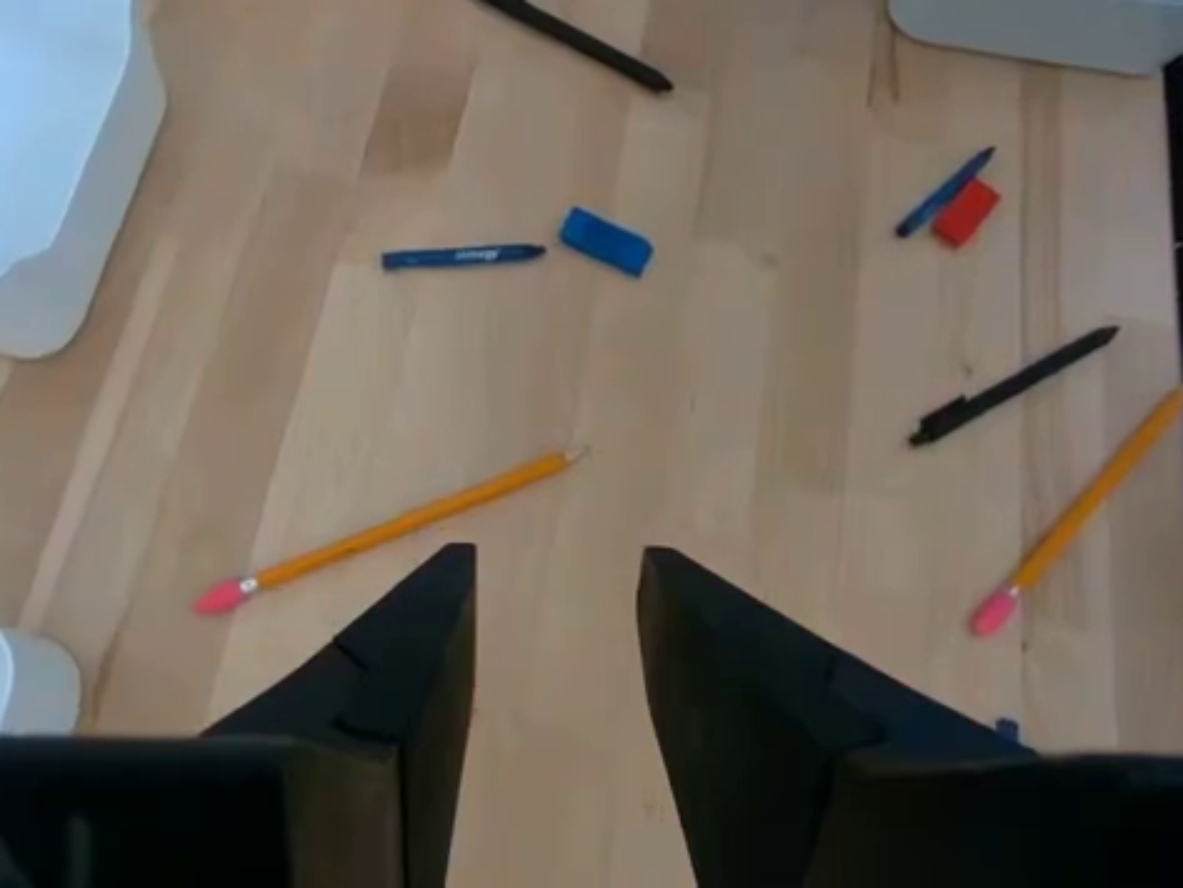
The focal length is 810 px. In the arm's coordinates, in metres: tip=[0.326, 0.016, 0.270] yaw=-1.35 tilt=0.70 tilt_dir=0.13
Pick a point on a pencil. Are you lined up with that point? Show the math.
Pencil: at (393, 524)
Going straight down, the gripper lands at: (466, 693)
Error right in the picture ≈ -0.036 m
Error up in the picture ≈ 0.077 m
Picture right, in the arm's axes = (cos(yaw), sin(yaw)) = (cos(-1.35), sin(-1.35)) = (0.219, -0.976)
Picture up, in the arm's axes = (-sin(yaw), cos(yaw)) = (0.976, 0.219)
Move = error right × picture right + error up × picture up = -0.036 × (0.219, -0.976) + 0.077 × (0.976, 0.219) = (0.067, 0.052) m
Target = tip + move = (0.326, 0.016) + (0.067, 0.052) = (0.393, 0.068) m
Distance to move = √(0.067² + 0.052²) = 0.085 m
Lined up (within 0.02 m)? 0.085 ≥ 0.02, so no
